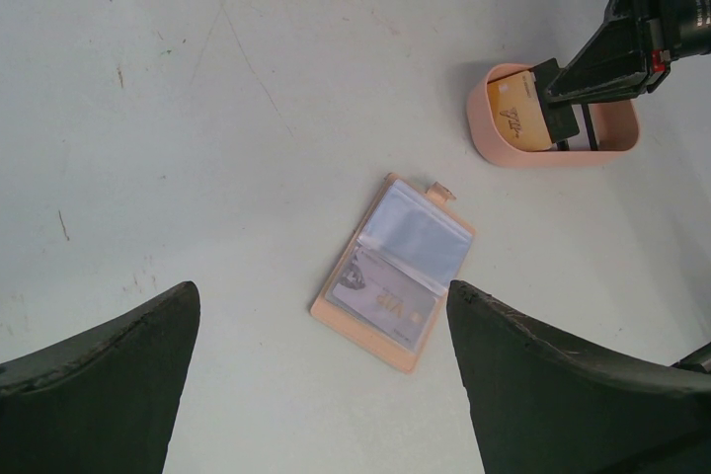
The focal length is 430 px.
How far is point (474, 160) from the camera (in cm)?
44.3
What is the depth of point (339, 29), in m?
0.440
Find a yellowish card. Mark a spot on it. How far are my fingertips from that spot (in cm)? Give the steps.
Where the fingertips would meet: pixel (322, 289), depth ≈ 14.9 cm
Yellowish card: pixel (512, 93), depth ≈ 43.9 cm
Ahead = object depth − fingertip depth = 43.9 − 14.9 = 29.0 cm
Right of the fingertips ≈ 19.4 cm
Down from the fingertips ≈ -16.9 cm
Distance = √(ahead² + right² + down²) = √(29.0² + 19.4² + (-16.9)²) = 38.8 cm
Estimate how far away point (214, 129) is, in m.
0.380
